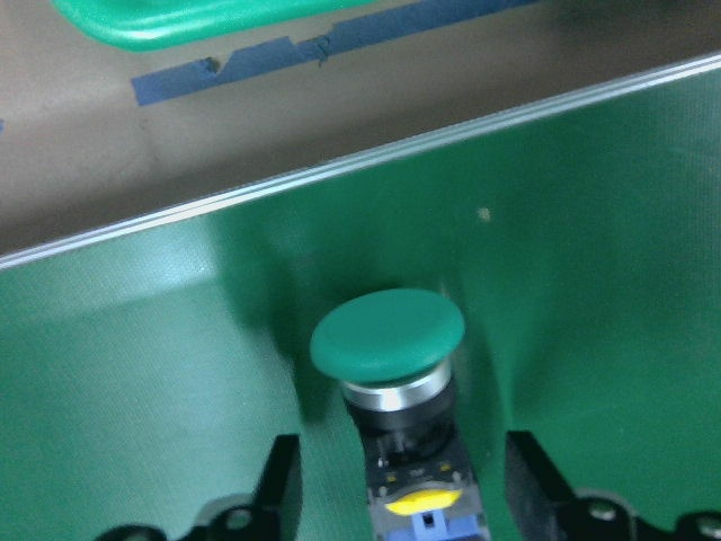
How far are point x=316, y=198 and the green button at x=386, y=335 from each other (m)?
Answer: about 0.042 m
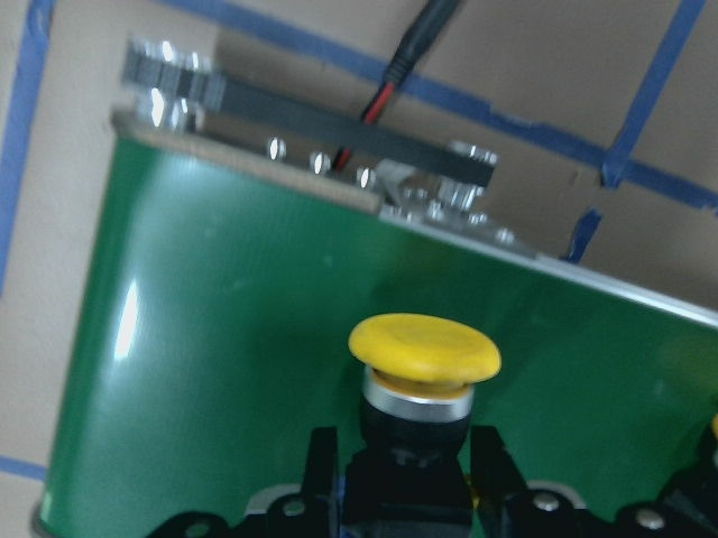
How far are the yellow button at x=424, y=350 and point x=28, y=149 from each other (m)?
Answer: about 0.191 m
